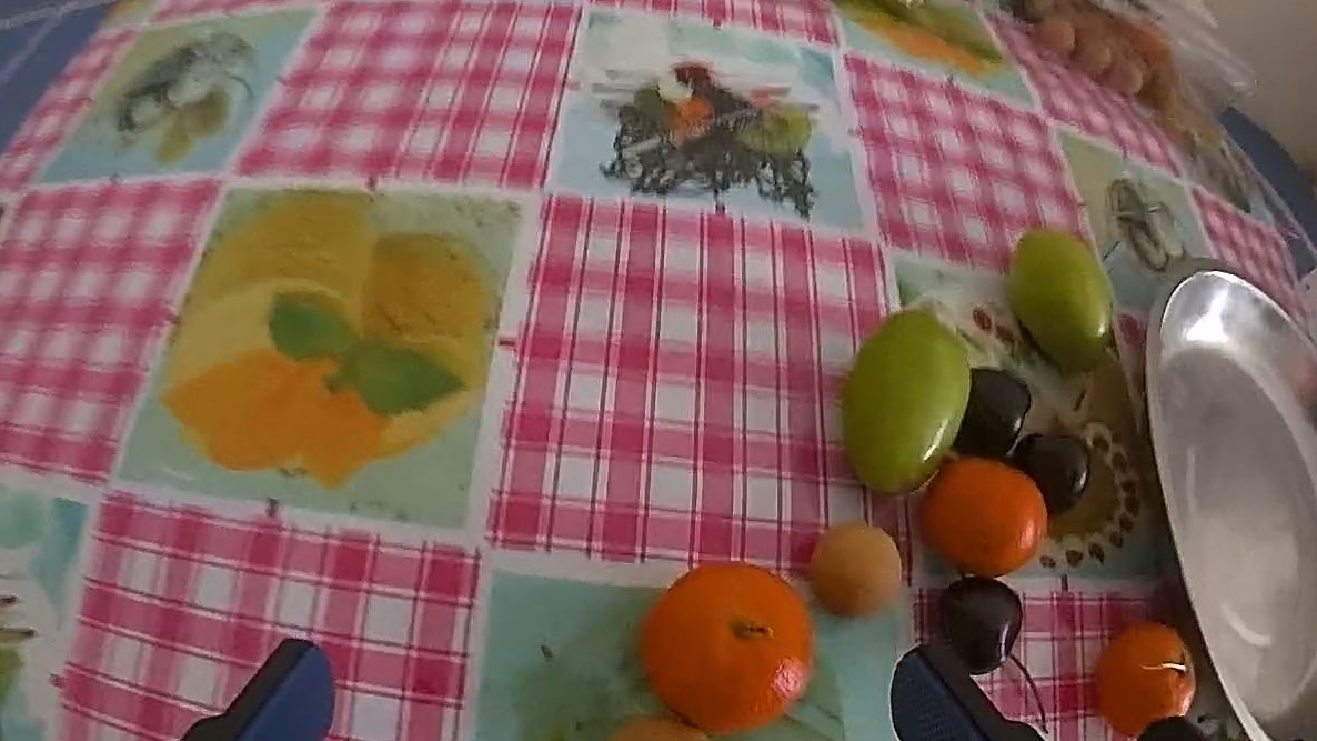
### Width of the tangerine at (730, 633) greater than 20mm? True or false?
True

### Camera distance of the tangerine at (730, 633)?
Close to 141mm.

